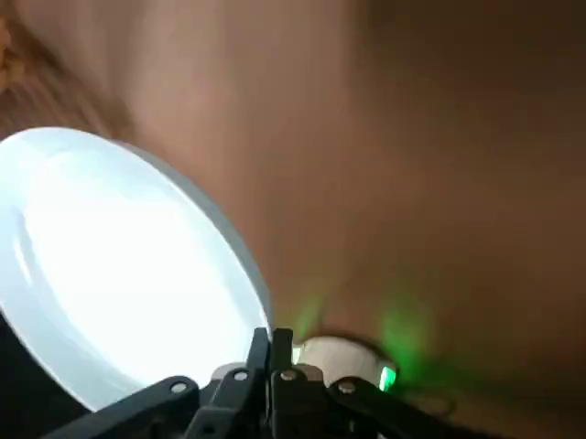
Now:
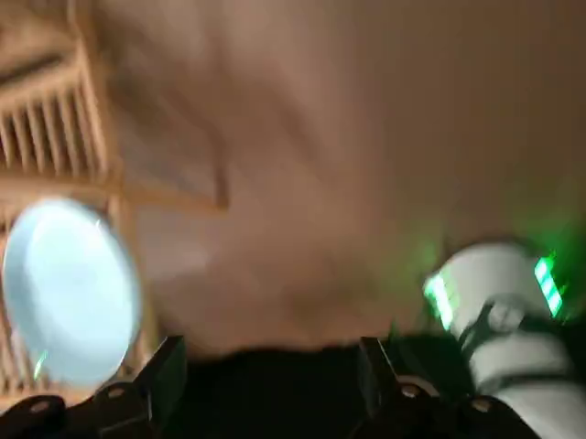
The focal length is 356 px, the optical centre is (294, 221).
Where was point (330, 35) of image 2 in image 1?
[226, 131]
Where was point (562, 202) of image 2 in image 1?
[414, 334]
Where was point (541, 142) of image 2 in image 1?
[401, 284]
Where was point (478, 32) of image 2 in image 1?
[356, 181]
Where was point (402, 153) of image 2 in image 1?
[281, 245]
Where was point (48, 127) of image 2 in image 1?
out of view
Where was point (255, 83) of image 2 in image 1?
[155, 141]
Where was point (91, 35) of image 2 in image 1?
out of view
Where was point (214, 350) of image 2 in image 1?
hidden
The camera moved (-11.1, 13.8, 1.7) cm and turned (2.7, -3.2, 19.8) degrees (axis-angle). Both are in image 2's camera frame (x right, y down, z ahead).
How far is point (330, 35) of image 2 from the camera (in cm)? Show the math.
In image 1: (226, 131)
Lens distortion: small
Corrected for the turn = (226, 131) rotated by (-2.7, 3.2, -19.8) degrees = (224, 174)
Shift in y = 174 - 35 = 139 px
Pixels from centre = 174 - 221 = -47 px
Depth = (focal length * move down - pixels from centre * move ahead) / shift = (356 * 13.8 - (-47) * 1.7) / 139 = (4912.8 - (-79.9)) / 139 = 4992.7 / 139 = 35.9 cm
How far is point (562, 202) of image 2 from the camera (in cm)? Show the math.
In image 1: (414, 334)
Lens distortion: small
Corrected for the turn = (414, 334) rotated by (-2.7, 3.2, -19.8) degrees = (474, 302)
Shift in y = 302 - 202 = 100 px
Pixels from centre = 302 - 221 = 81 px
Depth = (focal length * move down - pixels from centre * move ahead) / shift = (356 * 13.8 - 81 * 1.7) / 100 = (4912.8 - 137.7) / 100 = 4775.1 / 100 = 47.8 cm
